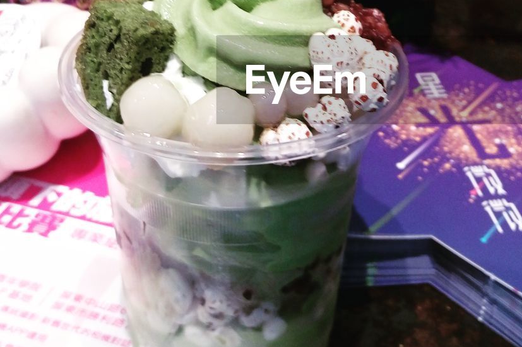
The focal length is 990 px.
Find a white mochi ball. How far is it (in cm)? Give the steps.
Position in the image: (220, 120)
Edge pixels: (183, 127), (254, 114)
Apparent span = √((254 - 183)² + (127 - 114)²) = 72 px
Real span ≈ 2.0 cm
Depth = focal length × real span / apparent span = 990 × 2.0 / 72 = 27.5 cm
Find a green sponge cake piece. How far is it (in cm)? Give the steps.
Position in the image: (121, 51)
Edge pixels: (91, 104), (143, 7)
Apparent span = √((143 - 91)² + (104 - 7)²) = 110 px
Real span ≈ 3.2 cm
Depth = focal length × real span / apparent span = 990 × 3.2 / 110 = 28.8 cm
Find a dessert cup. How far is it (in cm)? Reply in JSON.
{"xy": [231, 258], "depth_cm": 29.4}
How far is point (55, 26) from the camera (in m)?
0.427
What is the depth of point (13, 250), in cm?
38.6
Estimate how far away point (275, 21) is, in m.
0.295
